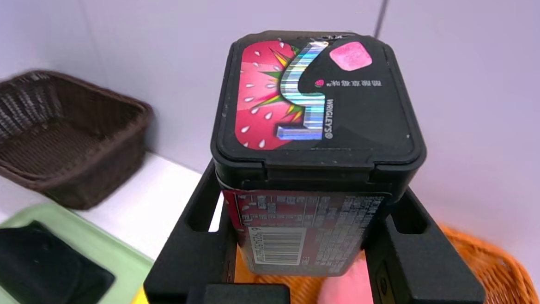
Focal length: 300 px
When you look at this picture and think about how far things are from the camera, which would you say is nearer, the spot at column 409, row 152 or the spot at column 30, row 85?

The spot at column 409, row 152.

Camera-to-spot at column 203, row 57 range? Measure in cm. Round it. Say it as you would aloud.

Thirty-seven centimetres.

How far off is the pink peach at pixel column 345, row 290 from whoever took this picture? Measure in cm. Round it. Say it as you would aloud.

Twenty-seven centimetres.

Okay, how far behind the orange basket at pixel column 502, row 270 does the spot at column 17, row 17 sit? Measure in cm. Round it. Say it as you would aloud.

Twenty centimetres.

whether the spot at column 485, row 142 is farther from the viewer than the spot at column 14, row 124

Nope.

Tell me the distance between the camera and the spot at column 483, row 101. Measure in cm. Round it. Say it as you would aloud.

Twenty-six centimetres.

